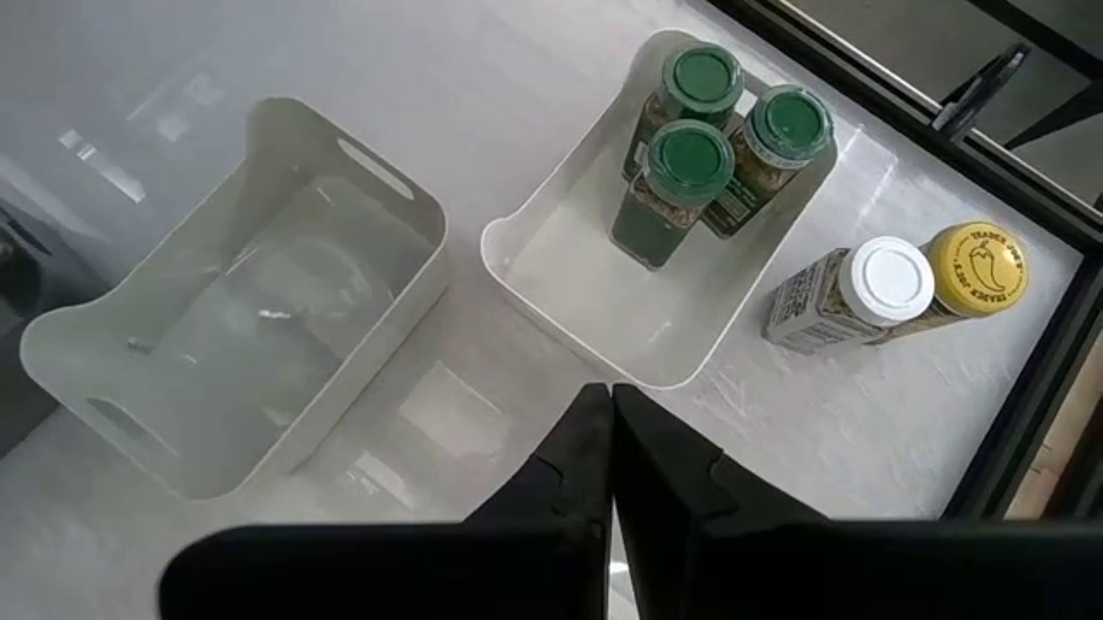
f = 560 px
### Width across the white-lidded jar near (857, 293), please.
~2.1 inches

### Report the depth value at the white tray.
~14.9 inches

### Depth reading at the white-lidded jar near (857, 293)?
~11.0 inches

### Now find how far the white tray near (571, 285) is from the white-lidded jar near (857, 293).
~6.8 inches

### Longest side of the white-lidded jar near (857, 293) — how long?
~4.0 inches

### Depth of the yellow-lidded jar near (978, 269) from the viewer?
~11.1 inches

